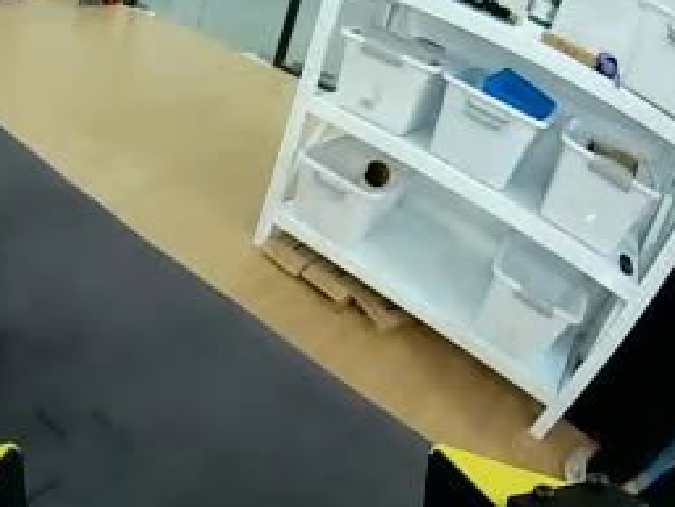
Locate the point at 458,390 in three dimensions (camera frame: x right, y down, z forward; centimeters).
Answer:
(37.3, 40.8, 162.5)

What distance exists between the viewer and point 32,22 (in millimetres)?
3117

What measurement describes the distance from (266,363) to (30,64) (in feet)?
9.29

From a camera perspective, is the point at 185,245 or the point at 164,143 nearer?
the point at 185,245

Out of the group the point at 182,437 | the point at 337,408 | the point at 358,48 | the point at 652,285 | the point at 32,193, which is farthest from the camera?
the point at 358,48

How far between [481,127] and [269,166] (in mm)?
1173

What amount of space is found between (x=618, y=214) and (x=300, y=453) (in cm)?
118.8

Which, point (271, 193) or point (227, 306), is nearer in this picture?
point (227, 306)

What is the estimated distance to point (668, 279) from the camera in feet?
4.52

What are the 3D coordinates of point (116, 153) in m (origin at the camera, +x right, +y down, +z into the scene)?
(-0.870, -0.405, 2.068)

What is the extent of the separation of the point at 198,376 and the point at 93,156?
6.053ft

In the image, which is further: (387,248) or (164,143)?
(164,143)

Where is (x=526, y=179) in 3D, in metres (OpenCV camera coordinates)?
(0.556, -0.212, 1.549)

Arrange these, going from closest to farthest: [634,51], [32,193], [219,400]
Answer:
[219,400], [32,193], [634,51]

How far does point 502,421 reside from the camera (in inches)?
61.74

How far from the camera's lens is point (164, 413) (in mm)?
389

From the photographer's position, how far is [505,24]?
1346 millimetres

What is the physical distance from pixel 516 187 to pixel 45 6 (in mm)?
3665

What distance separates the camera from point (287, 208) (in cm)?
179.6

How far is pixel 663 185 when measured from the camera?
1.52m

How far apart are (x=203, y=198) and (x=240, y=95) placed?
44.35 inches

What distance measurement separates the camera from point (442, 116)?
1446mm

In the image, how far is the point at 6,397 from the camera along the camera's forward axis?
343 millimetres
